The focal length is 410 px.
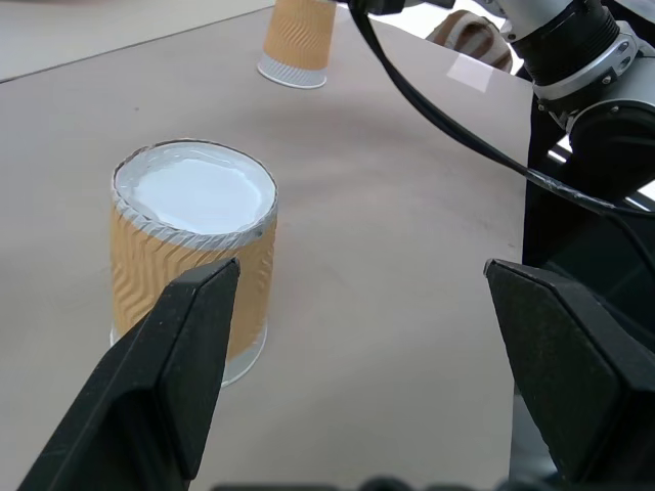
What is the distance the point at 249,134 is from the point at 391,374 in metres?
0.215

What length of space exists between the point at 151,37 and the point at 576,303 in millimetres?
449

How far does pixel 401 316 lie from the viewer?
0.750 ft

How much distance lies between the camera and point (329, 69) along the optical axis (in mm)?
458

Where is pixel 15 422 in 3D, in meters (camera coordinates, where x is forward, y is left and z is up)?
(0.147, 0.115, -0.065)

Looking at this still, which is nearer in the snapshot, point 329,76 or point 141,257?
point 141,257

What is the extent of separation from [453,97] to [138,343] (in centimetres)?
51.7

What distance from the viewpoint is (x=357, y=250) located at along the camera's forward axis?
0.258 metres

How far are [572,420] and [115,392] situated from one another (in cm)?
7.5

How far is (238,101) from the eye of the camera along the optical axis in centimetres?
35.1

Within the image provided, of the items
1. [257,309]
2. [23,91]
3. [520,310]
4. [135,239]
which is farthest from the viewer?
[23,91]

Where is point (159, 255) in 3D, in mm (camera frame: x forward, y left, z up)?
(124, 52, -2)

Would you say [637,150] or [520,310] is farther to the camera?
[637,150]

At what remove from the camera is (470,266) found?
275 millimetres

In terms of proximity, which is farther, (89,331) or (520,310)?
(89,331)

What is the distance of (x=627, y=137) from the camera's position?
29.3cm

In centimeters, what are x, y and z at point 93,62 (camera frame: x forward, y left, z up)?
(33.6, 19.7, 15.6)

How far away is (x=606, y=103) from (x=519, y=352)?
29.1 cm

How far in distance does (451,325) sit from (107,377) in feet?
0.667

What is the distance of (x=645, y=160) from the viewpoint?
300 mm

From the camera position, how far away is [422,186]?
0.332 m

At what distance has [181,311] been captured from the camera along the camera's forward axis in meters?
0.072

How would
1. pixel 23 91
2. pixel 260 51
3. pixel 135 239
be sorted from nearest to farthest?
pixel 135 239 < pixel 23 91 < pixel 260 51
